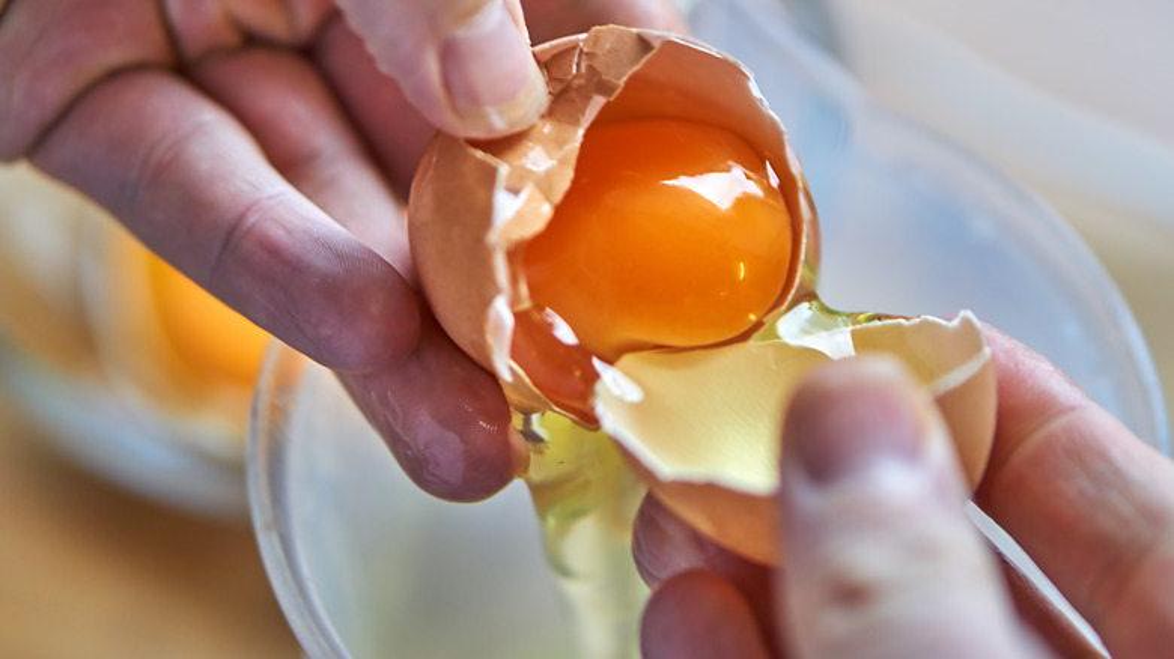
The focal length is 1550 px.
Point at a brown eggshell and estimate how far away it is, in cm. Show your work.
Position in the image: (541, 173)
Edge pixels: (420, 279), (742, 68)
Size in pixels = sqrt((742 - 420)^2 + (279 - 68)^2) = 385 px
True size: about 4.3 cm
Depth = focal length * true size / size in pixels = 1550 * 4.3 / 385 = 17.3 cm
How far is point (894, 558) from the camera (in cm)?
12.8
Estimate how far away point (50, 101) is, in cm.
22.4
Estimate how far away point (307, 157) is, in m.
0.23
